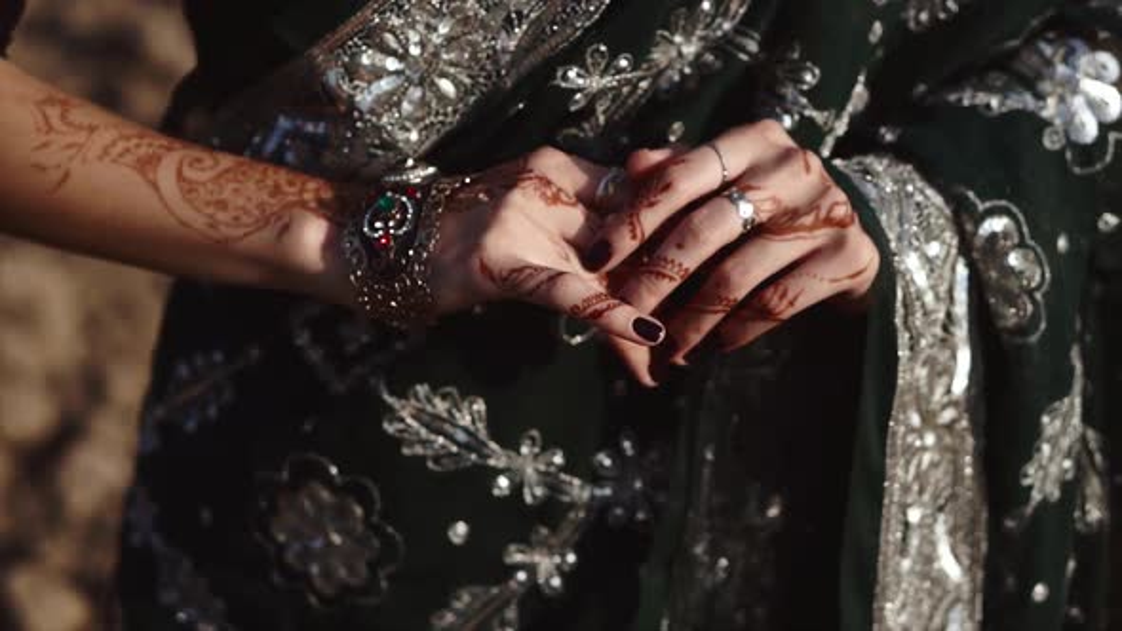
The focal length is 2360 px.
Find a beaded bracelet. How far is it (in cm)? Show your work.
Position in the image: (398, 251)
Edges: (383, 322), (411, 183)
Span in the image = √((411 - 383)² + (322 - 183)²) = 142 px
Physical span ≈ 6.0 cm
Depth = focal length × physical span / span in the image = 2360 × 6.0 / 142 = 99.7 cm
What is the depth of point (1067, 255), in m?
1.173
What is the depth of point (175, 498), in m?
1.180
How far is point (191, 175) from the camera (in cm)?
103.2
